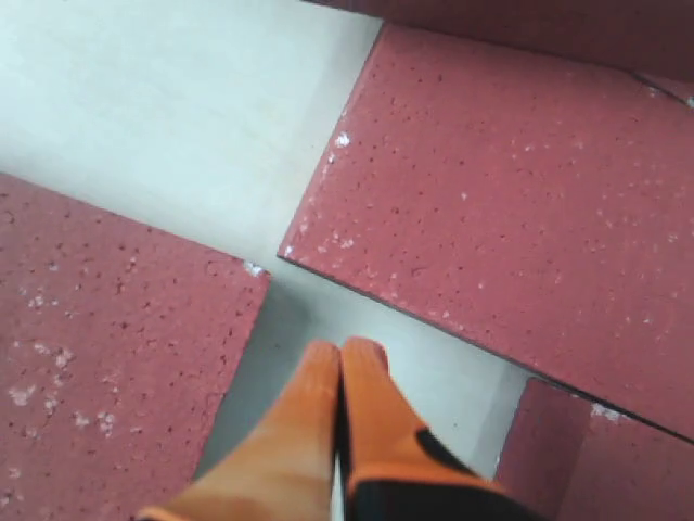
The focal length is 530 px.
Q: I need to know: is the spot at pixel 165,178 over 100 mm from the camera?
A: Yes
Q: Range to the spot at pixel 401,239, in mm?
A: Around 187 mm
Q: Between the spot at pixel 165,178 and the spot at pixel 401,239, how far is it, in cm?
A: Around 10.0 cm
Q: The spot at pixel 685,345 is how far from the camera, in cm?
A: Around 20.9 cm
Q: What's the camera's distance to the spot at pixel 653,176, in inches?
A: Around 8.2 in
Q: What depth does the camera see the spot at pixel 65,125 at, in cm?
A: Around 20.9 cm
